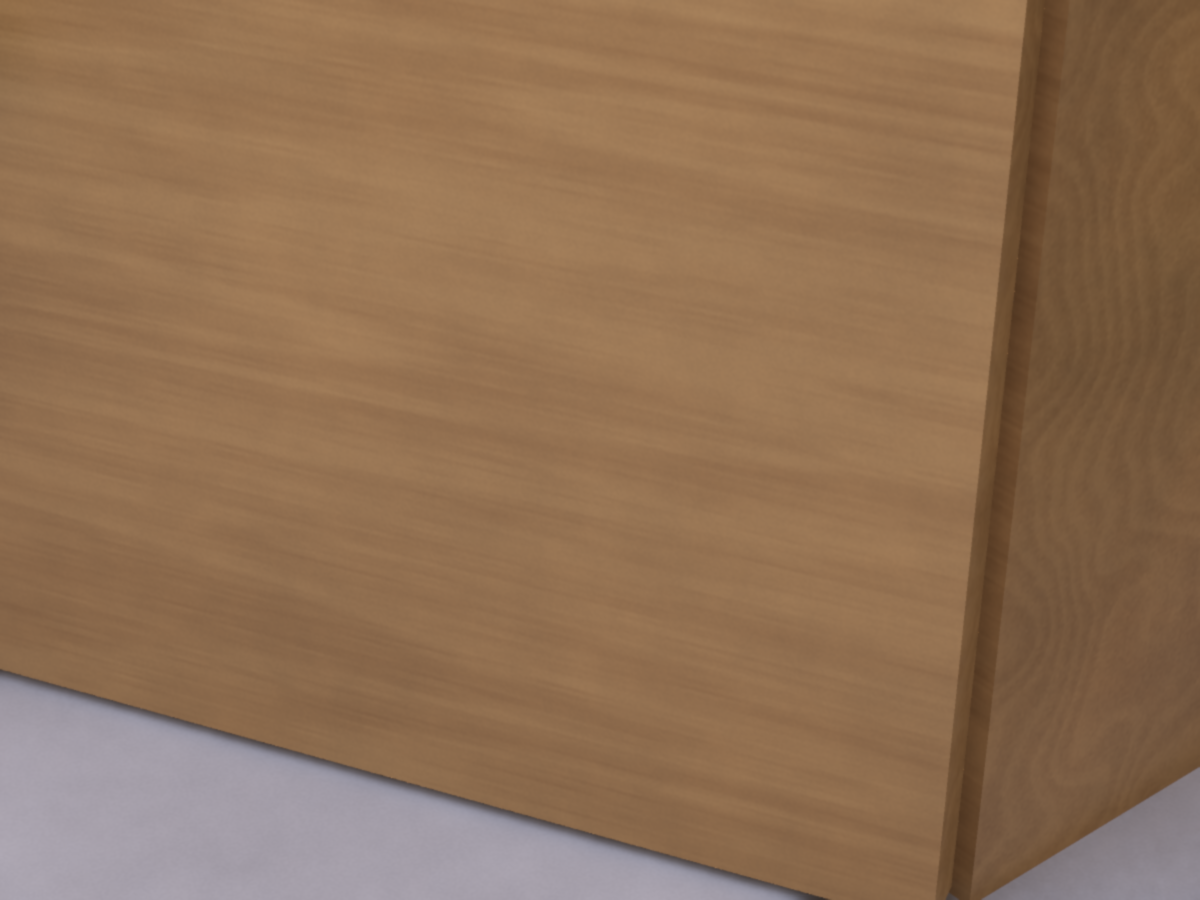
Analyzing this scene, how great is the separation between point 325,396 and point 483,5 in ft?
0.323

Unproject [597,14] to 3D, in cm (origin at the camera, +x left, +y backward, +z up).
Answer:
(0.0, -48.2, 7.8)

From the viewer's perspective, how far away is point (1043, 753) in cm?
55.9

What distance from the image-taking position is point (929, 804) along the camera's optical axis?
1.771 ft

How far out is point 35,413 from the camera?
584mm

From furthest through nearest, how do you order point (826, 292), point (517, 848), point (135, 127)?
point (517, 848) → point (135, 127) → point (826, 292)

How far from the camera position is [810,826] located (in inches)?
21.84

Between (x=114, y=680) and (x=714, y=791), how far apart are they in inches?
5.78

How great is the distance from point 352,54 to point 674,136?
0.215 feet

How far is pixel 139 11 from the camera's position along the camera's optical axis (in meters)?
0.521

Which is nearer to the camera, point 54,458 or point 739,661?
point 739,661

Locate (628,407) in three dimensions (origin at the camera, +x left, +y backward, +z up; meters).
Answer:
(-0.006, -0.521, 0.008)

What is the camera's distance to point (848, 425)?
50.4 cm

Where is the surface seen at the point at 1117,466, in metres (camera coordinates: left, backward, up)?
(-0.103, -0.531, -0.003)

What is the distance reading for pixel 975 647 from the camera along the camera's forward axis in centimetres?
53.3

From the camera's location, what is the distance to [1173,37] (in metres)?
0.484

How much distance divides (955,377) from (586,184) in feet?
0.254

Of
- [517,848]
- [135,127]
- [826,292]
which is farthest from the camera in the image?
[517,848]

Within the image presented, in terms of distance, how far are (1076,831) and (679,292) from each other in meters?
0.163

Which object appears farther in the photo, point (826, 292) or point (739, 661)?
point (739, 661)

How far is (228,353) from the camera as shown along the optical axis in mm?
554
